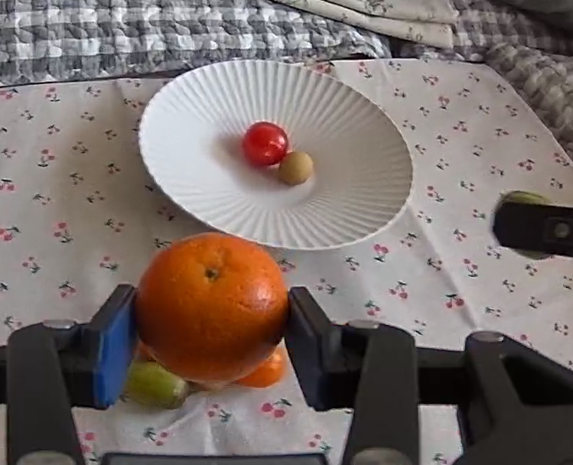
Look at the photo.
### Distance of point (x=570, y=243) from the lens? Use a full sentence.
The distance from the camera to point (x=570, y=243) is 0.174 m.

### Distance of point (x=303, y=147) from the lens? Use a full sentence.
The distance from the camera to point (x=303, y=147) is 0.486 m.

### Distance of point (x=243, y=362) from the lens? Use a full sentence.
The distance from the camera to point (x=243, y=362) is 0.137 m.

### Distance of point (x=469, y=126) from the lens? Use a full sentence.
The distance from the camera to point (x=469, y=126) is 0.555 m.

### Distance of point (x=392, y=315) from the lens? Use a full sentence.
The distance from the camera to point (x=392, y=315) is 0.397 m.

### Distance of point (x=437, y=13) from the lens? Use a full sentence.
The distance from the camera to point (x=437, y=13) is 0.616 m.

